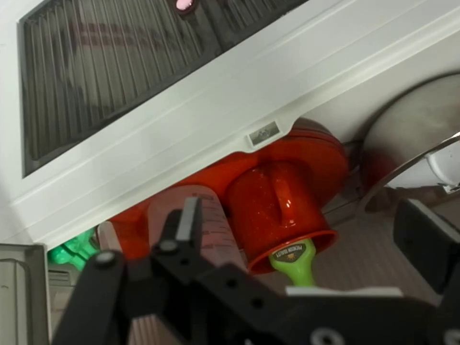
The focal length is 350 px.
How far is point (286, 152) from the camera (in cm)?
31.5
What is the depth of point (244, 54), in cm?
24.0
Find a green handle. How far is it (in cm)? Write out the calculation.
Pixel: (299, 263)
Endpoints: (270, 262), (312, 262)
Size in pixels = 312 - 270 = 42 px
Physical size: about 3.9 cm
Distance = focal length * physical size / size in pixels = 350 * 3.9 / 42 = 32.5 cm
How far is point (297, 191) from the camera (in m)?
0.315
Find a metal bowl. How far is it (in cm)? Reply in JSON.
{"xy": [440, 102], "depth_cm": 28.4}
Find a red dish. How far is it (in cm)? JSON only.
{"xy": [323, 160], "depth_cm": 32.8}
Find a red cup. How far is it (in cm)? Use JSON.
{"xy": [258, 216], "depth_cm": 31.3}
